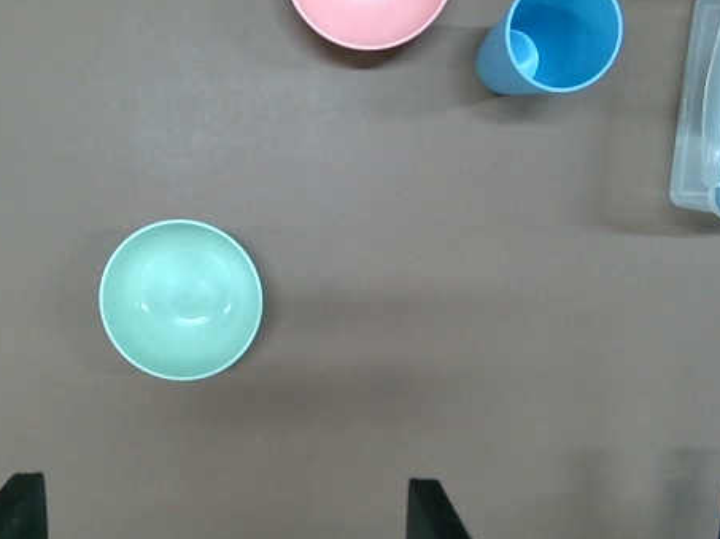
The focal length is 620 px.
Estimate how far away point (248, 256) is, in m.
0.556
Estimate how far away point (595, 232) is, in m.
0.551
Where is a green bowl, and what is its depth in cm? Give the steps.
Pixel: (178, 286)
Edge pixels: (99, 300), (261, 300)
Span in the image = 261 - 99 = 162 px
True span ≈ 13.5 cm
Distance from the camera = focal length · true span / span in the image = 620 · 13.5 / 162 = 51.7 cm
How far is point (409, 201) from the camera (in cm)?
54.8
